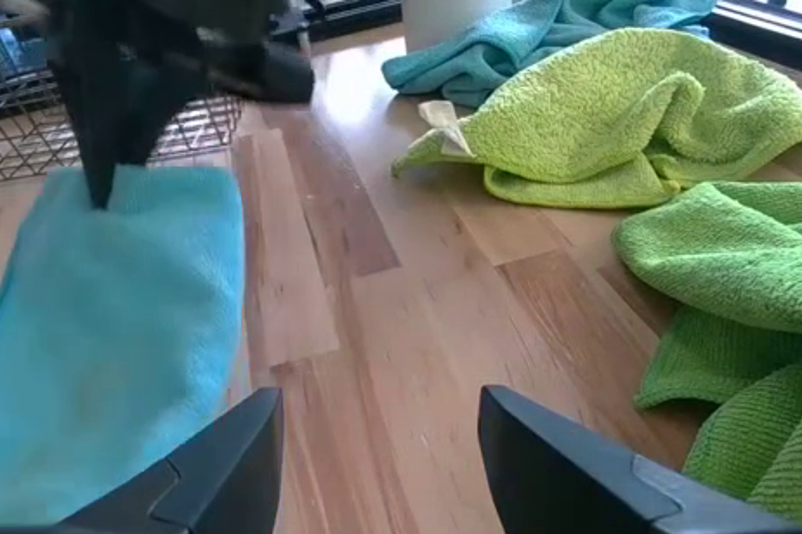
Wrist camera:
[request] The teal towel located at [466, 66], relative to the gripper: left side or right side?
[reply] right
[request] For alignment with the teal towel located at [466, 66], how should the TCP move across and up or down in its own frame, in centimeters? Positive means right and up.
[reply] 8.9, 8.2
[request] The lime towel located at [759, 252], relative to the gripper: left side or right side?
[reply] right
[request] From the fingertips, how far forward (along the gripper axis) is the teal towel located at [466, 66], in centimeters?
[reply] 36.8
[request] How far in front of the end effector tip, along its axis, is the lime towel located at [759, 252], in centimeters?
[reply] 9.5
